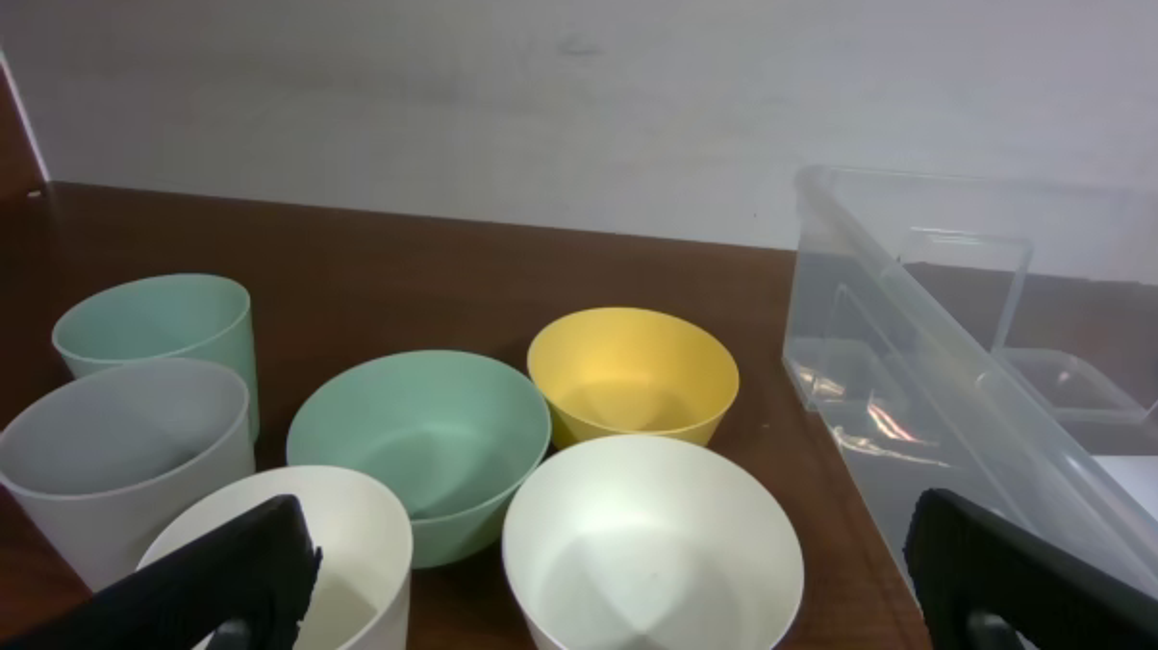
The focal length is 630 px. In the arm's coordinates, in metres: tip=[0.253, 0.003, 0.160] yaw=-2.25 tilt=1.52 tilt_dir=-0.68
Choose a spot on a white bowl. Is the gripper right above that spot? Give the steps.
White bowl: at (656, 556)
Going straight down, the gripper lands: below the picture
Error right in the picture ≈ 0.035 m
Error up in the picture ≈ 0.129 m
Picture right, in the arm's axes = (cos(yaw), sin(yaw)) = (cos(-2.25), sin(-2.25)) = (-0.628, -0.778)
Picture up, in the arm's axes = (-sin(yaw), cos(yaw)) = (0.778, -0.628)
Move = error right × picture right + error up × picture up = 0.035 × (-0.628, -0.778) + 0.129 × (0.778, -0.628) = (0.078, -0.108) m
Goal = tip + move = (0.253, 0.003) + (0.078, -0.108) = (0.331, -0.105) m
Length of the move = √(0.078² + (-0.108)²) = 0.133 m
Lined up (within 0.02 m)? 0.133 ≥ 0.02, so no
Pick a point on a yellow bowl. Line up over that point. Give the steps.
Yellow bowl: at (635, 374)
Going straight down, the gripper lands: below the picture
Error right in the picture ≈ 0.027 m
Error up in the picture ≈ 0.269 m
Picture right, in the arm's axes = (cos(yaw), sin(yaw)) = (cos(-2.25), sin(-2.25)) = (-0.628, -0.778)
Picture up, in the arm's axes = (-sin(yaw), cos(yaw)) = (0.778, -0.628)
Move = error right × picture right + error up × picture up = 0.027 × (-0.628, -0.778) + 0.269 × (0.778, -0.628) = (0.192, -0.190) m
Goal = tip + move = (0.253, 0.003) + (0.192, -0.190) = (0.445, -0.187) m
Length of the move = √(0.192² + (-0.190)²) = 0.270 m
Lined up to begin with (within 0.02 m)? 0.270 ≥ 0.02, so no
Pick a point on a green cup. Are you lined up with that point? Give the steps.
Green cup: at (174, 314)
Going straight down, the gripper lands: below the picture
Error right in the picture ≈ -0.215 m
Error up in the picture ≈ 0.201 m
Picture right, in the arm's axes = (cos(yaw), sin(yaw)) = (cos(-2.25), sin(-2.25)) = (-0.628, -0.778)
Picture up, in the arm's axes = (-sin(yaw), cos(yaw)) = (0.778, -0.628)
Move = error right × picture right + error up × picture up = -0.215 × (-0.628, -0.778) + 0.201 × (0.778, -0.628) = (0.291, 0.041) m
Goal = tip + move = (0.253, 0.003) + (0.291, 0.041) = (0.544, 0.044) m
Length of the move = √(0.291² + 0.041²) = 0.294 m
Lined up (within 0.02 m)? 0.294 ≥ 0.02, so no
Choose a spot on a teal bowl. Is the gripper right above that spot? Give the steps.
Teal bowl: at (429, 420)
Going straight down, the gripper lands: below the picture
Error right in the picture ≈ -0.090 m
Error up in the picture ≈ 0.205 m
Picture right, in the arm's axes = (cos(yaw), sin(yaw)) = (cos(-2.25), sin(-2.25)) = (-0.628, -0.778)
Picture up, in the arm's axes = (-sin(yaw), cos(yaw)) = (0.778, -0.628)
Move = error right × picture right + error up × picture up = -0.090 × (-0.628, -0.778) + 0.205 × (0.778, -0.628) = (0.216, -0.059) m
Goal = tip + move = (0.253, 0.003) + (0.216, -0.059) = (0.469, -0.056) m
Length of the move = √(0.216² + (-0.059)²) = 0.224 m
Lined up (within 0.02 m)? 0.224 ≥ 0.02, so no
